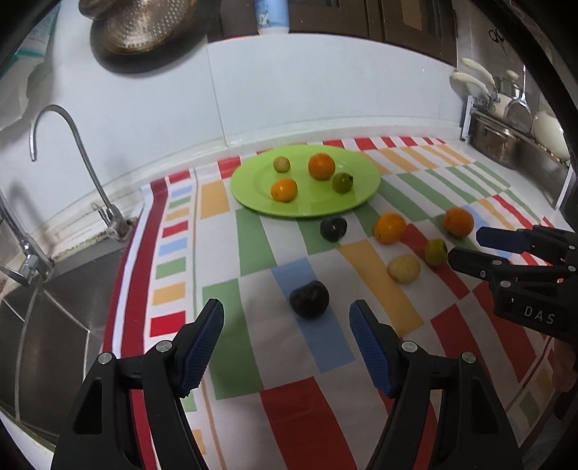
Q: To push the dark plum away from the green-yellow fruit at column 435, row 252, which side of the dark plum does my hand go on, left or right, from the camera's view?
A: right
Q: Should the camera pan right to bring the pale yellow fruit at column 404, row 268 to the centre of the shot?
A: yes
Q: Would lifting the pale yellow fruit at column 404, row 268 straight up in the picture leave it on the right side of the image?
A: yes
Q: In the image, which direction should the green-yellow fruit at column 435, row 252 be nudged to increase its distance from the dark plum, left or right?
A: right
